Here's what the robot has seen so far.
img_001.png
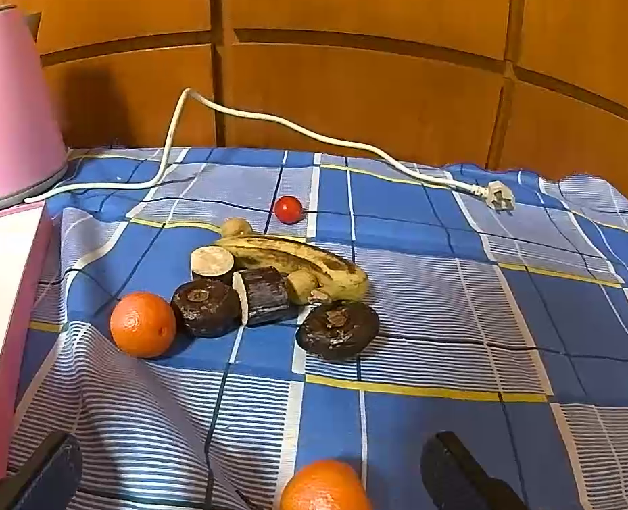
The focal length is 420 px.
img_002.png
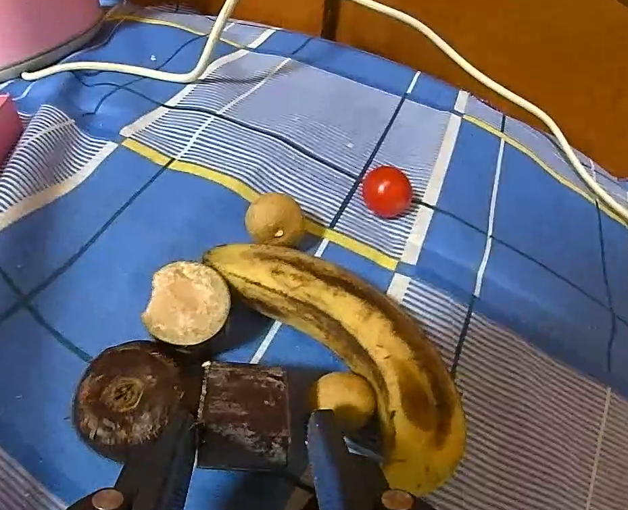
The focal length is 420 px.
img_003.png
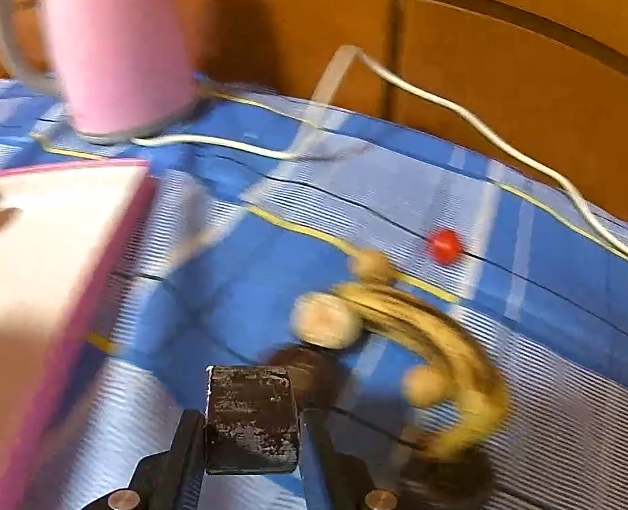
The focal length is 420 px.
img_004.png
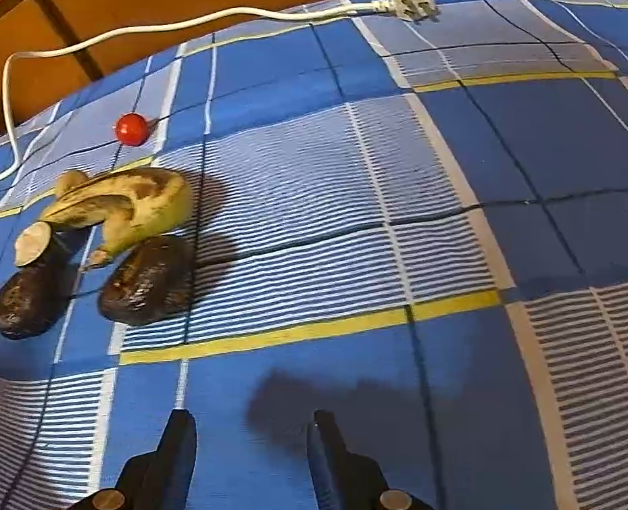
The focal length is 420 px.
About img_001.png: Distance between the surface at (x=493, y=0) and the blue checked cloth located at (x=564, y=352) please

440 mm.

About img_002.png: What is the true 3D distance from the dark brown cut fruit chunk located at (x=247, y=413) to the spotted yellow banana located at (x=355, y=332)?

50 mm.

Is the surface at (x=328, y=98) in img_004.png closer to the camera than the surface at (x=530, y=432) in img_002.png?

No.

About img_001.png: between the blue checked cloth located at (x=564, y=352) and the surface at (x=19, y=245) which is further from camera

The surface at (x=19, y=245).

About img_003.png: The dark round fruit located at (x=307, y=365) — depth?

196 mm.

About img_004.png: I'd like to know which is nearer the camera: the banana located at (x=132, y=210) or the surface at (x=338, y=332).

The surface at (x=338, y=332).

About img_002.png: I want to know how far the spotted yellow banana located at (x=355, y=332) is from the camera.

146 mm.

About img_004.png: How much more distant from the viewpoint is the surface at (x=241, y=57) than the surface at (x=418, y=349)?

186 mm.

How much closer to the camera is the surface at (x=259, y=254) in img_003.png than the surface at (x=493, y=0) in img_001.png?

159 mm.

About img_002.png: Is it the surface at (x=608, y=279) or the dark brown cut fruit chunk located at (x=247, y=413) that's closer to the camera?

The dark brown cut fruit chunk located at (x=247, y=413).

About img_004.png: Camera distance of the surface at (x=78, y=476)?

134 mm.

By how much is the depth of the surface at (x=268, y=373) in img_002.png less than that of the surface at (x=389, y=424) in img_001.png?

87 mm.

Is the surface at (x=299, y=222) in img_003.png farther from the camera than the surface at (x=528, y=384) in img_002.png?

Yes.

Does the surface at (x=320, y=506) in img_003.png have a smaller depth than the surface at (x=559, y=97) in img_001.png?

Yes.

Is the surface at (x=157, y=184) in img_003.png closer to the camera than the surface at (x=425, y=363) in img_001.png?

No.

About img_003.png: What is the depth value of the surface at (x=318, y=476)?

85 mm.

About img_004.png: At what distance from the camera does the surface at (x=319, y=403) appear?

140 mm.

